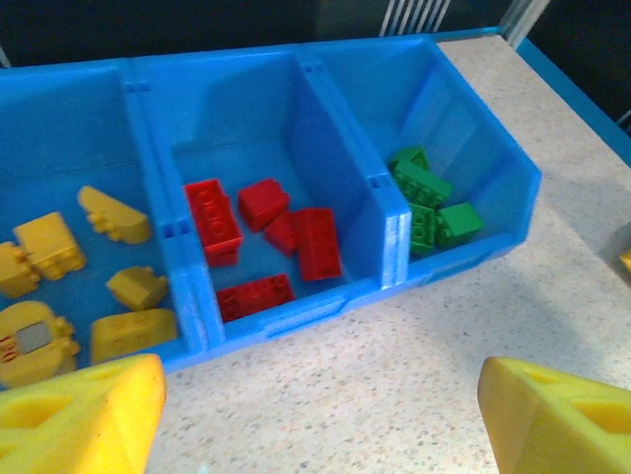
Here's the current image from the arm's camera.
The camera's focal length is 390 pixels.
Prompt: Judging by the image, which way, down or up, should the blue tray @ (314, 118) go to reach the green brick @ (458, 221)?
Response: down

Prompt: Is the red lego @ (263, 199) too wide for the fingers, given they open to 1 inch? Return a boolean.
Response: true

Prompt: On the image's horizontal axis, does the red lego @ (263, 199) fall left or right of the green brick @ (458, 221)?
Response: left

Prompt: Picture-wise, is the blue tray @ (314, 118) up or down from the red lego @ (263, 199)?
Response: up

